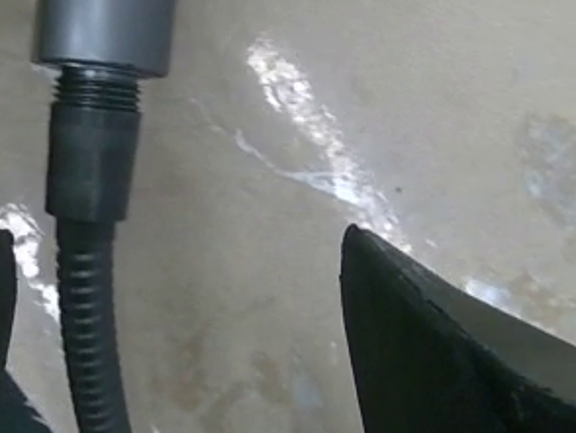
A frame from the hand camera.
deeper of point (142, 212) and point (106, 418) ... point (142, 212)
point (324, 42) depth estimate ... 9.7in
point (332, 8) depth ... 9.7in
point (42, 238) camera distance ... 9.4in
